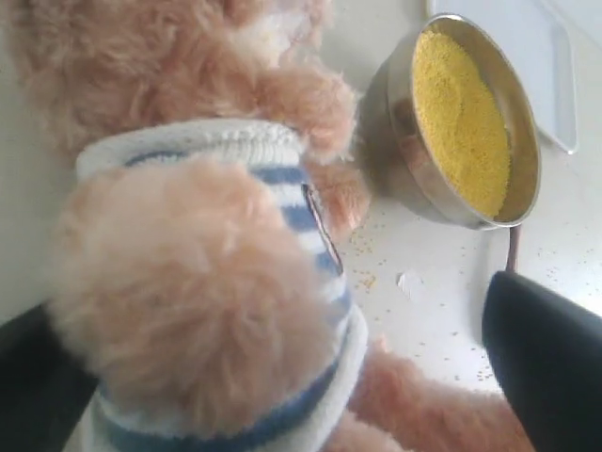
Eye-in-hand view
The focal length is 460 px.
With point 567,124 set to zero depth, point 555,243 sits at -83 millimetres.
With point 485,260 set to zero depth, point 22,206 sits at -197 millimetres.
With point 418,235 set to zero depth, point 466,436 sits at -154 millimetres.
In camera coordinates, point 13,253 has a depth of 185 millimetres.
